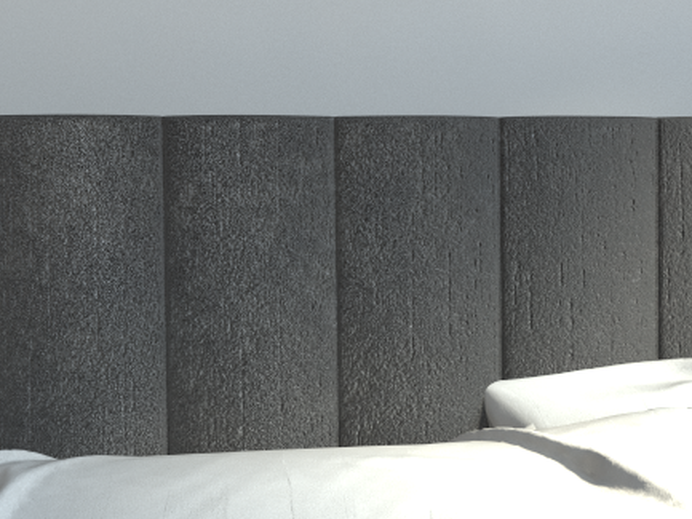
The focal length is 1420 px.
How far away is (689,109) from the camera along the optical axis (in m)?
1.62

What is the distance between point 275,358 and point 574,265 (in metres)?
0.32

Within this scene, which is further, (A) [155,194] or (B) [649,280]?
(B) [649,280]

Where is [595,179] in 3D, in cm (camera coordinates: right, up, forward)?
(25, 8, 144)

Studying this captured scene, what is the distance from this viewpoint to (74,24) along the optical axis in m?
1.50

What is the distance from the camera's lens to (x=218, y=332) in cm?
139

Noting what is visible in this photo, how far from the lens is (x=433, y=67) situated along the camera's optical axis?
5.16 feet

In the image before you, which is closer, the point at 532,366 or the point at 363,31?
the point at 532,366

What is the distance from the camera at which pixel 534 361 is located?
1.44m

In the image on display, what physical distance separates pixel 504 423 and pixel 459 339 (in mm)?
95

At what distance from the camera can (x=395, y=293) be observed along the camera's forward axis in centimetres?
141

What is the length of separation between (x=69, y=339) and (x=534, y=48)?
0.61m

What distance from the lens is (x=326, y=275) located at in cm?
140

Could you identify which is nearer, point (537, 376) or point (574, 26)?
point (537, 376)

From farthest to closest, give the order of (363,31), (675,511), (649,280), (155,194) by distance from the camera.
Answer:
(363,31)
(649,280)
(155,194)
(675,511)

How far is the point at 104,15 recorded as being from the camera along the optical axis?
151 centimetres

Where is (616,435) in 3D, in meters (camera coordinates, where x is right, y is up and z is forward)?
(0.24, -0.16, 1.27)

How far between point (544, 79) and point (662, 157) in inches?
7.9

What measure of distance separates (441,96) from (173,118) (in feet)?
1.14

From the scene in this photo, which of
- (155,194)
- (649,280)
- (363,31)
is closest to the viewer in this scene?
(155,194)

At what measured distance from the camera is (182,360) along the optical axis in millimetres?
1384

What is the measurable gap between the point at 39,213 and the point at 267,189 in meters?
0.22

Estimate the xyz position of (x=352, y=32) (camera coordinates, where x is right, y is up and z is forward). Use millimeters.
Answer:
(7, 251, 1553)
